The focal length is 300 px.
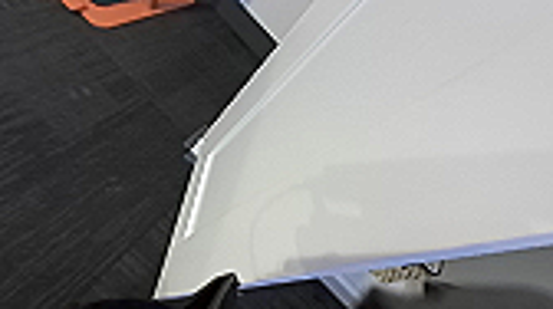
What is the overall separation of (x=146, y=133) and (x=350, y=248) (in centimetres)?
67.7

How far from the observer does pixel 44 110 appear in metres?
0.64

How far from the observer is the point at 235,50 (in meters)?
1.05

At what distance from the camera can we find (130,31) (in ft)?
2.76

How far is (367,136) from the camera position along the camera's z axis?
0.866ft

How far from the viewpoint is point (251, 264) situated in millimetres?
331

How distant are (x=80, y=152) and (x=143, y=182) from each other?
0.15m

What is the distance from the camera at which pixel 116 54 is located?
792 mm

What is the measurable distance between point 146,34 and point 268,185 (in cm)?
73.1

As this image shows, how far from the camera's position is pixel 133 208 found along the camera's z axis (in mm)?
683

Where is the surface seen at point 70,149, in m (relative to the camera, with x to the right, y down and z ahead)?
(-0.444, -0.028, 0.647)

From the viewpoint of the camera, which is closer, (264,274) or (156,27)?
(264,274)

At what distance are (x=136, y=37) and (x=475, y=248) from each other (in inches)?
37.11

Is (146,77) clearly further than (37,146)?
Yes

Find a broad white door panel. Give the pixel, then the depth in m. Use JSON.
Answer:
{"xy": [386, 139], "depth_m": 0.242}

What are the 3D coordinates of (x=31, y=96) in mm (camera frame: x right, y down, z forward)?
(-525, -143, 638)

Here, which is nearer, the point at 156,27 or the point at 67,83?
the point at 67,83

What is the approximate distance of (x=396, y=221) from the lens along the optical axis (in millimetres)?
198
